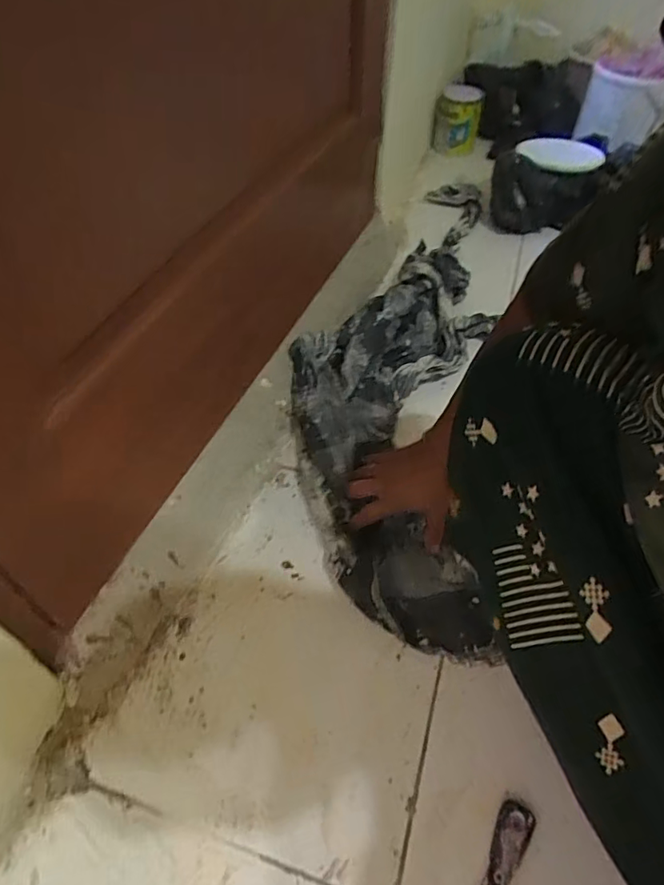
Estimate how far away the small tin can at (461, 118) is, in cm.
130.4
